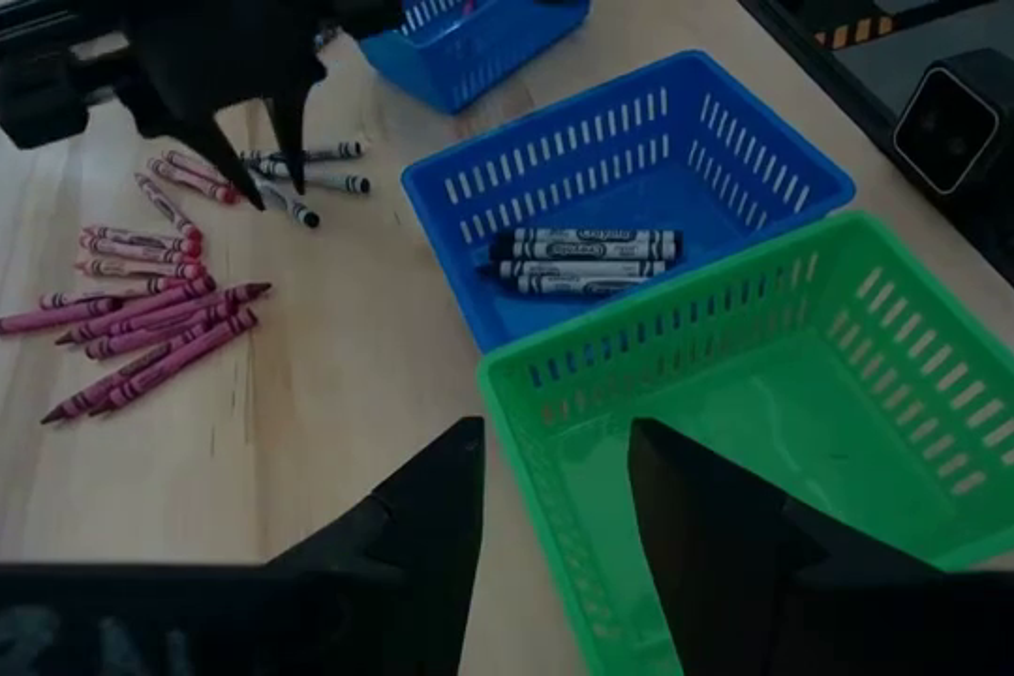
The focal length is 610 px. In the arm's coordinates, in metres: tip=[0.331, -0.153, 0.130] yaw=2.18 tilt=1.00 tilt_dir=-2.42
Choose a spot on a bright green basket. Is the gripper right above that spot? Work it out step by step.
Bright green basket: at (806, 355)
Going straight down, the gripper lands at: (592, 588)
Offset right in the picture ~ 0.094 m
Offset up in the picture ~ 0.095 m
Picture right, in the arm's axes = (cos(yaw), sin(yaw)) = (cos(2.18), sin(2.18)) = (-0.572, 0.820)
Picture up, in the arm's axes = (-sin(yaw), cos(yaw)) = (-0.820, -0.572)
Move = offset right * picture right + offset up * picture up = 0.094 * (-0.572, 0.820) + 0.095 * (-0.820, -0.572) = (-0.132, 0.023) m
New position = tip + move = (0.331, -0.153) + (-0.132, 0.023) = (0.199, -0.130) m
Length of the move = sqrt((-0.132)**2 + 0.023**2) = 0.134 m
Lined up (within 0.02 m)? 0.134 >= 0.02, so no
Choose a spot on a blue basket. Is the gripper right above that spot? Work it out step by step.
Blue basket: at (663, 151)
Going straight down, the gripper lands at: (592, 588)
Offset right in the picture ~ 0.054 m
Offset up in the picture ~ 0.215 m
Picture right, in the arm's axes = (cos(yaw), sin(yaw)) = (cos(2.18), sin(2.18)) = (-0.572, 0.820)
Picture up, in the arm's axes = (-sin(yaw), cos(yaw)) = (-0.820, -0.572)
Move = offset right * picture right + offset up * picture up = 0.054 * (-0.572, 0.820) + 0.215 * (-0.820, -0.572) = (-0.207, -0.079) m
New position = tip + move = (0.331, -0.153) + (-0.207, -0.079) = (0.124, -0.232) m
Length of the move = sqrt((-0.207)**2 + (-0.079)**2) = 0.222 m
Lined up (within 0.02 m)? 0.222 >= 0.02, so no
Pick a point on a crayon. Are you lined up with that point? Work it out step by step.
Crayon: at (38, 320)
Going straight down, the gripper lands at: (592, 588)
Offset right in the picture ~ -0.298 m
Offset up in the picture ~ 0.162 m
Picture right, in the arm's axes = (cos(yaw), sin(yaw)) = (cos(2.18), sin(2.18)) = (-0.572, 0.820)
Picture up, in the arm's axes = (-sin(yaw), cos(yaw)) = (-0.820, -0.572)
Move = offset right * picture right + offset up * picture up = -0.298 * (-0.572, 0.820) + 0.162 * (-0.820, -0.572) = (0.038, -0.337) m
New position = tip + move = (0.331, -0.153) + (0.038, -0.337) = (0.369, -0.490) m
Length of the move = sqrt(0.038**2 + (-0.337)**2) = 0.339 m
Lined up (within 0.02 m)? 0.339 >= 0.02, so no
